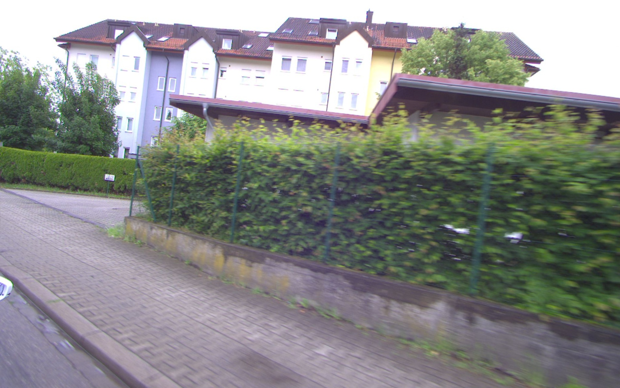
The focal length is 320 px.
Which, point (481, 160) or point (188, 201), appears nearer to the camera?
point (481, 160)

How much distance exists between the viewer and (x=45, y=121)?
23354mm

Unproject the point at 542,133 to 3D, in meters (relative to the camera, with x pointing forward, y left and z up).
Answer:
(3.50, -2.54, 0.73)

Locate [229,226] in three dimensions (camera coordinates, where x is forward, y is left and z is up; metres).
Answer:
(6.10, 1.57, -0.43)

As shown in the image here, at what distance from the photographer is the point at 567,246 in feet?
10.3

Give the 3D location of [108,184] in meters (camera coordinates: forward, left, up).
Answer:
(17.44, 11.12, 0.94)

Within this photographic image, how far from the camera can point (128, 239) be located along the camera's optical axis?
22.7ft

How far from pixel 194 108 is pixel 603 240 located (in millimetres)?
10028

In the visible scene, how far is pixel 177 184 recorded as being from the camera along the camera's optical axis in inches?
273

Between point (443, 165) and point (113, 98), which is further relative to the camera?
point (113, 98)

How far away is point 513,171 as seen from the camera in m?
3.38

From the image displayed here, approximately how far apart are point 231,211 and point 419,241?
10.8 ft

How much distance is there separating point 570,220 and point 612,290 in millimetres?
751

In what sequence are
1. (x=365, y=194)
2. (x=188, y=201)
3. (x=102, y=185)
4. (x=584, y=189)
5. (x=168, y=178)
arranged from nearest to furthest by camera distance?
(x=584, y=189), (x=365, y=194), (x=188, y=201), (x=168, y=178), (x=102, y=185)

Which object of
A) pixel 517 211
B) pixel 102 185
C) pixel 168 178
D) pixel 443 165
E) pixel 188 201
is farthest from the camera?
pixel 102 185

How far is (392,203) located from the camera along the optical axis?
13.0 ft

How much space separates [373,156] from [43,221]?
8980 mm

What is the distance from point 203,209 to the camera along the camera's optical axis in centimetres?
624

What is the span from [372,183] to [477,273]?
63.9 inches

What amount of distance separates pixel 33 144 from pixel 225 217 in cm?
2852

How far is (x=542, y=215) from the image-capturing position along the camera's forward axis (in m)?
3.33

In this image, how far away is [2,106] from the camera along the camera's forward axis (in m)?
23.5

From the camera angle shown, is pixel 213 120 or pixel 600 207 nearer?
pixel 600 207
